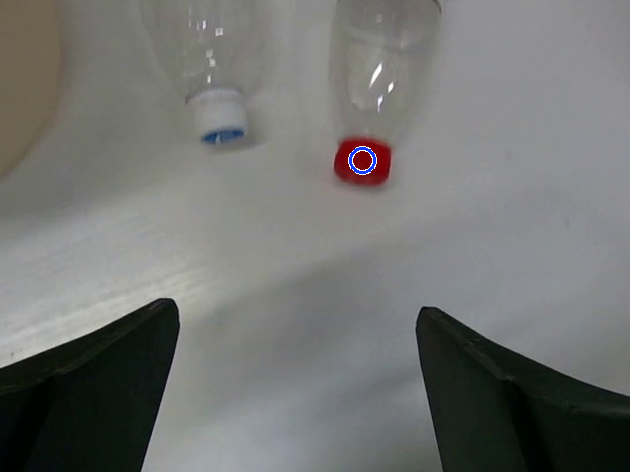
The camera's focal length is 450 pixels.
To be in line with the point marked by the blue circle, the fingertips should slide 3 centimetres to the right.
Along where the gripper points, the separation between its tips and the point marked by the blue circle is 12 centimetres.
